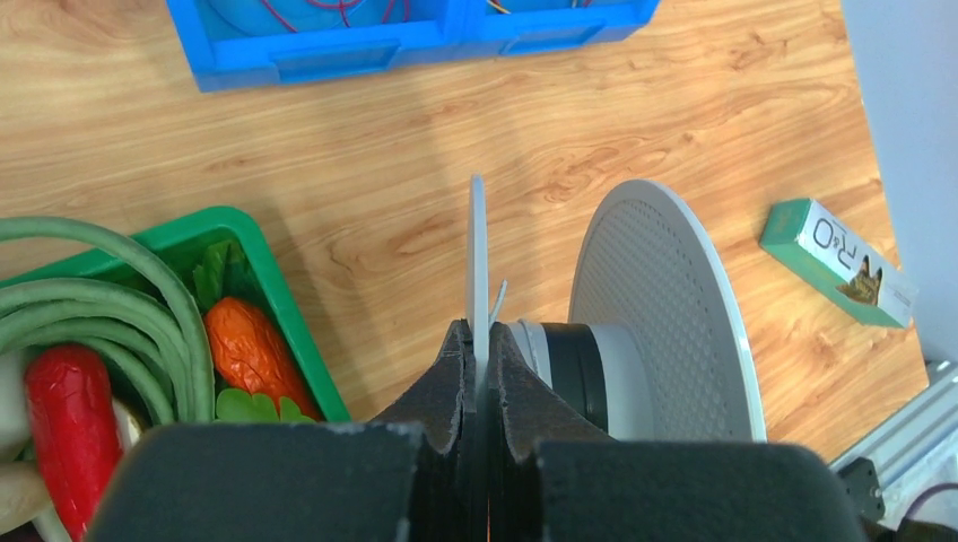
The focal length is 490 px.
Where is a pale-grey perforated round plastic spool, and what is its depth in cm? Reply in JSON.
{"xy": [650, 285], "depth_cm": 16.8}
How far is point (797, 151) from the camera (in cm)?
49.8
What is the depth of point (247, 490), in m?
0.031
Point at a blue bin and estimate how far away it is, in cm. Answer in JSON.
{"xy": [258, 42], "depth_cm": 25.8}
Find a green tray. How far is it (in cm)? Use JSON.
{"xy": [181, 237], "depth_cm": 23.9}
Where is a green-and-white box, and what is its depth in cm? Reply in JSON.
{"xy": [809, 242], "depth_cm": 44.2}
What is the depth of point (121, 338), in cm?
25.1
